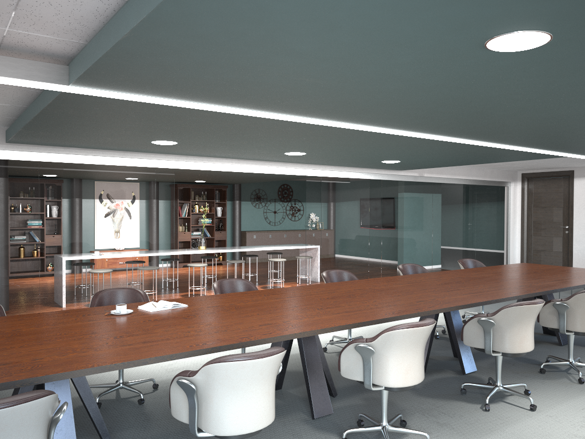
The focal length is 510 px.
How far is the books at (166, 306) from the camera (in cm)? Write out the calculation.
Edges: (139, 309), (183, 303)
Real size ~ 30.6 cm
Size in pixels = sqrt((183 - 139)**2 + (309 - 303)**2) = 44 px
Depth = focal length * real size / size in pixels = 510 * 30.6 / 44 = 354.7 cm
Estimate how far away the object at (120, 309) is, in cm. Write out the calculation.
Edges: (110, 311), (133, 311)
Real size ~ 14.5 cm
Size in pixels = 133 - 110 = 23 px
Depth = focal length * real size / size in pixels = 510 * 14.5 / 23 = 321.5 cm
